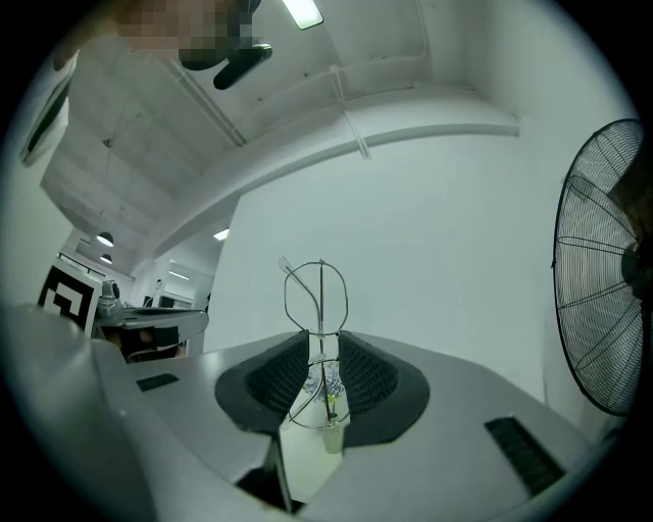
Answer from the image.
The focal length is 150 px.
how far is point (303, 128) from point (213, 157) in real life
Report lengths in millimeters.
1757 mm
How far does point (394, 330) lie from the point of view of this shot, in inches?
17.6 in
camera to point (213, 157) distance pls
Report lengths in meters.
1.863 m
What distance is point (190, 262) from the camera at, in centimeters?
321.1 cm
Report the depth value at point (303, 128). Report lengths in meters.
1.193 m
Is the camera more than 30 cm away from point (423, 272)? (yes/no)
yes
